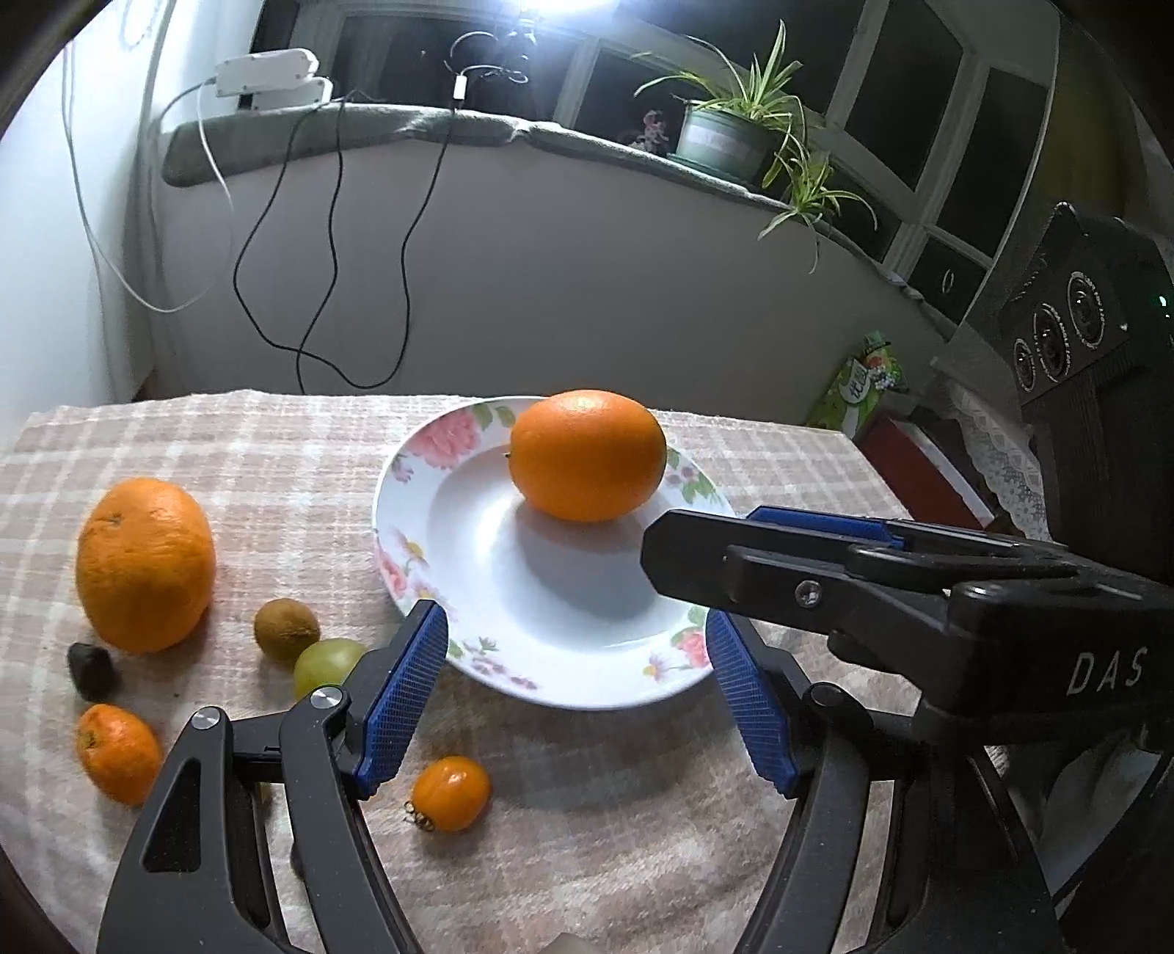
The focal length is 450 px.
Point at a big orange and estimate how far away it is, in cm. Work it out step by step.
Position in the image: (585, 452)
Edge pixels: (509, 456), (665, 456)
Size in pixels = 665 - 509 = 156 px
True size ~ 7.2 cm
Depth = focal length * true size / size in pixels = 450 * 7.2 / 156 = 20.8 cm
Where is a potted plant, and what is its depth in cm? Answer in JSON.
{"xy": [735, 130], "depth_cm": 45.8}
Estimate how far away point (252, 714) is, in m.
0.123
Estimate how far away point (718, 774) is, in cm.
15.6
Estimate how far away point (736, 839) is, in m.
0.133
